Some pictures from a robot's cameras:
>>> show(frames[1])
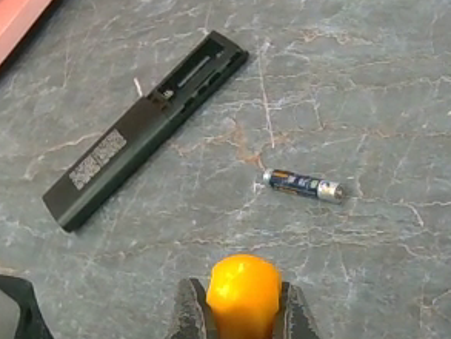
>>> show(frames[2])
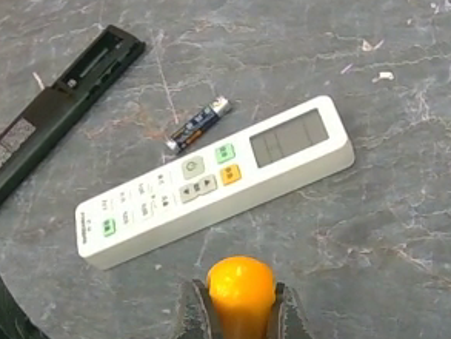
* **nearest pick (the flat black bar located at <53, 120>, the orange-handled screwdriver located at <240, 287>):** The orange-handled screwdriver
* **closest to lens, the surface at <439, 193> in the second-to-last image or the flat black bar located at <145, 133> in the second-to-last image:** The surface at <439, 193> in the second-to-last image
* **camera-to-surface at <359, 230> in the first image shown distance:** 10.3 inches
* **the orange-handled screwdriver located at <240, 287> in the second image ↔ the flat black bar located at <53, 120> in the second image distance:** 11.3 inches
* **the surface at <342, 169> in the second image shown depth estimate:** 11.7 inches
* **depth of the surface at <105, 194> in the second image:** 12.8 inches
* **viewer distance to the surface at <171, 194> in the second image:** 12.0 inches
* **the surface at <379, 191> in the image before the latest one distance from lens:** 10.5 inches
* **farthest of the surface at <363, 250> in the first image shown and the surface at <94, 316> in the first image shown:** The surface at <94, 316> in the first image shown
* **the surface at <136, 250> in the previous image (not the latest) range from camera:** 12.9 inches
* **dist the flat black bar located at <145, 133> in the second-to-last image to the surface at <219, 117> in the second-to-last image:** 1.7 inches
